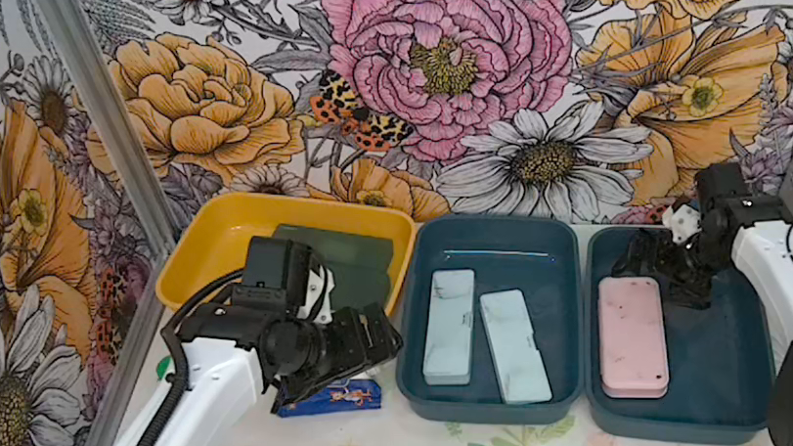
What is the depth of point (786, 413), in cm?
72.6
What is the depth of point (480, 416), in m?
1.010
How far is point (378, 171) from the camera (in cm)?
118.4
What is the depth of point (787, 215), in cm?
84.4
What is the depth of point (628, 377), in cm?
102.9
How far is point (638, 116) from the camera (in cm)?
110.9
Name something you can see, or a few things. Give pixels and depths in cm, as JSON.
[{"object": "small teal plastic tray", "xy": [439, 242], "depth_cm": 113.4}]
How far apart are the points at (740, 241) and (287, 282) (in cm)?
49.6
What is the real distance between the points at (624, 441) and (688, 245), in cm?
27.2
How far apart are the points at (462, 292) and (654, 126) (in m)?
0.386
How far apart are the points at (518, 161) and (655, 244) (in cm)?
28.5
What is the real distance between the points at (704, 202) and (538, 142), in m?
0.302
